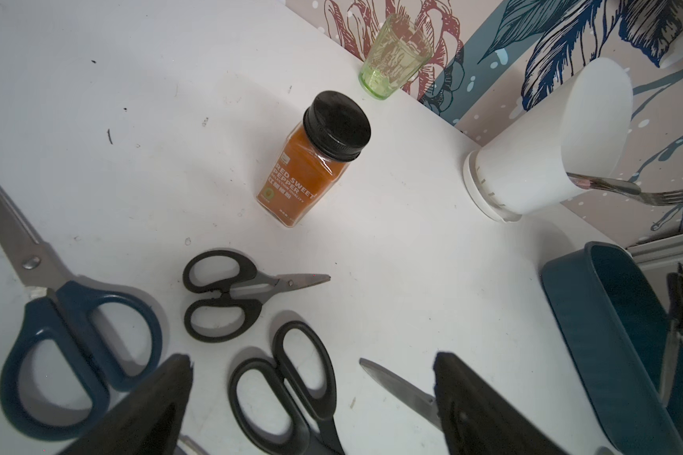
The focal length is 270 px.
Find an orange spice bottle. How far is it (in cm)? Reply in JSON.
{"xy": [327, 140], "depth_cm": 15.9}
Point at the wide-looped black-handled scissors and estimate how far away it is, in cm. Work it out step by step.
Position in the image: (319, 406)
Edge pixels: (229, 397), (335, 385)
Size in pixels = sqrt((335 - 229)**2 + (397 - 385)**2) = 107 px
Physical size ~ 7.4 cm
Depth = focal length * physical size / size in pixels = 270 * 7.4 / 107 = 18.7 cm
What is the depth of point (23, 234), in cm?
15.6
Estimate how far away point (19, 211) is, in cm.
16.2
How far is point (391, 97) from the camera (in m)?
0.41
